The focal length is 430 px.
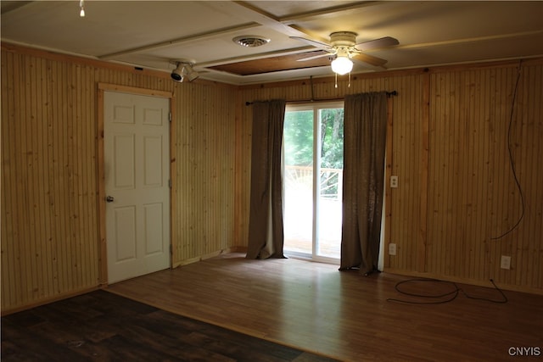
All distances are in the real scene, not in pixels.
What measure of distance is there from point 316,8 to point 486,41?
5.91 feet

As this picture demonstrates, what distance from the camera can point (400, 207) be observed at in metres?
5.06

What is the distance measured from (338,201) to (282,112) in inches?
55.3

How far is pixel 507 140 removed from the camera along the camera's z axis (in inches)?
176

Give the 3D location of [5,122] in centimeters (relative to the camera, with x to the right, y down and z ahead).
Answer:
(-232, -51, 373)

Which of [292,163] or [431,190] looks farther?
[292,163]

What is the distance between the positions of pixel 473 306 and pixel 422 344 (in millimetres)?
1079

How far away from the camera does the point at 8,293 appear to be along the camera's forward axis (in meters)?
3.80

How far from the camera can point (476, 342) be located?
10.9 ft

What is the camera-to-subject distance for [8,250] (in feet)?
12.4

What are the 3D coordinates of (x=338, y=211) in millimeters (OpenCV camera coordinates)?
(873, 395, 5535)

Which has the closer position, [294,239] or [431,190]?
[431,190]

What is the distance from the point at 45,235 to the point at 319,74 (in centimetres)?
360

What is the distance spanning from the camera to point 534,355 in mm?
3121

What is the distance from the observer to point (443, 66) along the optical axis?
4.73 metres

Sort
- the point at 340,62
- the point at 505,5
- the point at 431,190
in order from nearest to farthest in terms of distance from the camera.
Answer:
1. the point at 505,5
2. the point at 340,62
3. the point at 431,190

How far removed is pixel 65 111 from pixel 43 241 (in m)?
1.27

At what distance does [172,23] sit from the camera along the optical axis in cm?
316

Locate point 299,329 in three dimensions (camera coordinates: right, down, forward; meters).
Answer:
(0.23, 1.24, 3.57)

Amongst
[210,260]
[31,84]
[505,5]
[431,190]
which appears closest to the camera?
[505,5]

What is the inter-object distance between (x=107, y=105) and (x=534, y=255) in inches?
185

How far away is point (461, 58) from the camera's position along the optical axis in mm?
4430

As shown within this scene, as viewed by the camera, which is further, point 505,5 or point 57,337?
point 57,337
